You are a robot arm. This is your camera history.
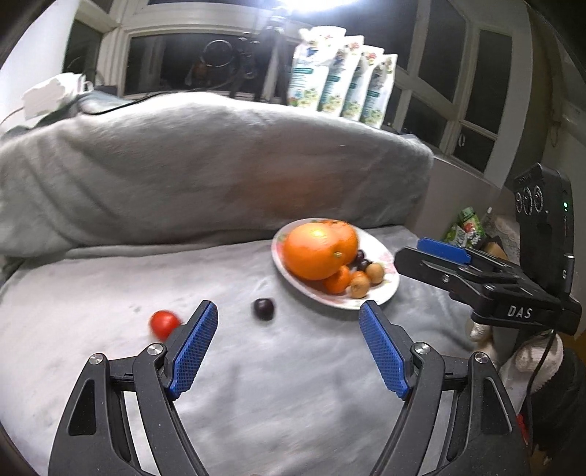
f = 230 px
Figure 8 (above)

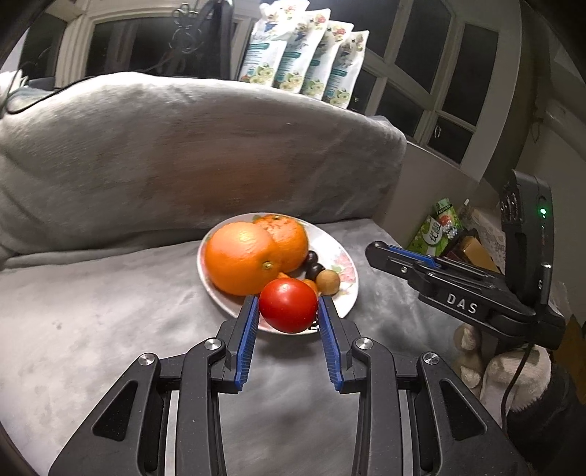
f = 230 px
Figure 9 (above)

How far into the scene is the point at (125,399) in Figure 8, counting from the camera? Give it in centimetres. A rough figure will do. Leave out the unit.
12
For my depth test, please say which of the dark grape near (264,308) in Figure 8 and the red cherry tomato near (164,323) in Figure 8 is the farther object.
dark grape
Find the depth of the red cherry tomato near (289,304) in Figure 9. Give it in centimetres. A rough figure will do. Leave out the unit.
11
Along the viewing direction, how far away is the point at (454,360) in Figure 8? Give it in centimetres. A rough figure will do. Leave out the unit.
7
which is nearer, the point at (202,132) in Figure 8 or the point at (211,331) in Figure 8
point at (211,331) in Figure 8
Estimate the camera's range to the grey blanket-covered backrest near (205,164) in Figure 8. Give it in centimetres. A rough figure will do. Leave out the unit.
23
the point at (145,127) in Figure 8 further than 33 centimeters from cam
no
